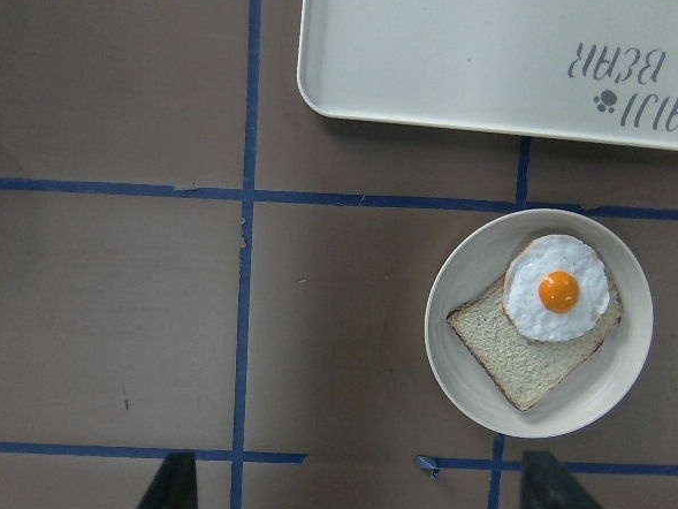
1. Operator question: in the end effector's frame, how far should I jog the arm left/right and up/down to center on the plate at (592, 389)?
238 millimeters to the right and 80 millimeters down.
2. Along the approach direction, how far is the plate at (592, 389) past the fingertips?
~310 millimeters.
